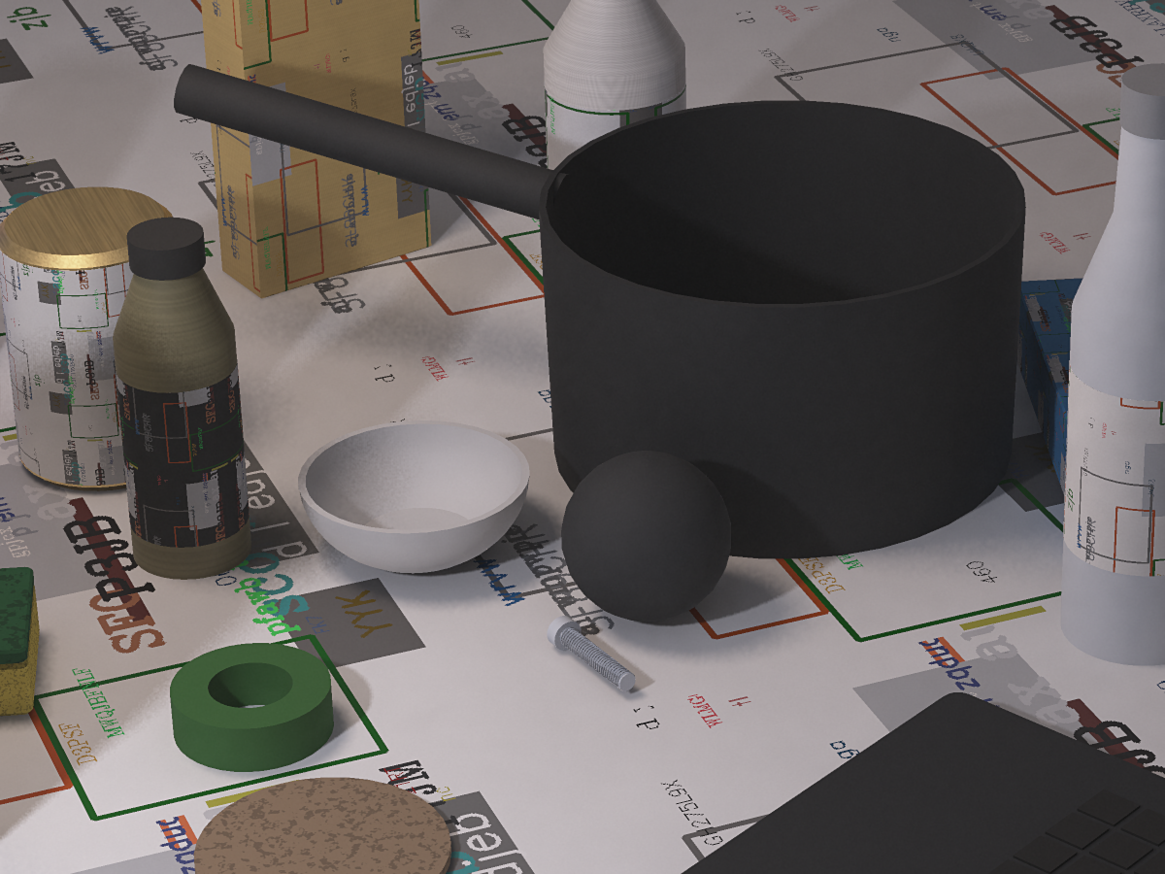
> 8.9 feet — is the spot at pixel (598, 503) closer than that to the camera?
Yes
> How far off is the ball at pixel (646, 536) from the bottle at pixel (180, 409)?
0.6 feet
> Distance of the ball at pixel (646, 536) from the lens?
4.9 feet
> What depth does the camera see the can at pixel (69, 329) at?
5.3 feet
